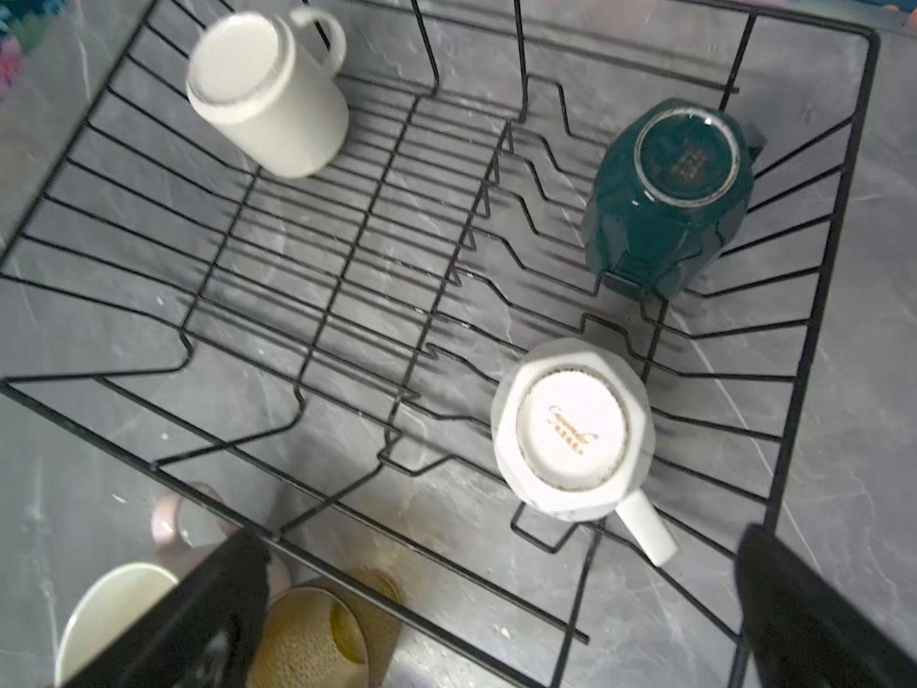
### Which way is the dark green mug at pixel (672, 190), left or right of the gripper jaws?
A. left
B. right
B. right

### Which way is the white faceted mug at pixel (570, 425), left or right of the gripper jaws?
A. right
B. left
A. right

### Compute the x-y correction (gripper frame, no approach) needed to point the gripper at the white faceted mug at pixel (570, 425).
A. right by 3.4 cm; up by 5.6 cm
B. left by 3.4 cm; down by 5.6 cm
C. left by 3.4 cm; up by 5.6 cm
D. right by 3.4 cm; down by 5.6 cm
D. right by 3.4 cm; down by 5.6 cm

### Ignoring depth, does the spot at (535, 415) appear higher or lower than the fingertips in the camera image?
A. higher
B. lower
A. higher

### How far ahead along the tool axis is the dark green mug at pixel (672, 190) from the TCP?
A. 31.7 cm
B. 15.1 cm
B. 15.1 cm

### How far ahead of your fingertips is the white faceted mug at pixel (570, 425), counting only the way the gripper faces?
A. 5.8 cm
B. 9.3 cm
B. 9.3 cm

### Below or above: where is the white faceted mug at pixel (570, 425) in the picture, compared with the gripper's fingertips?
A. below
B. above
B. above

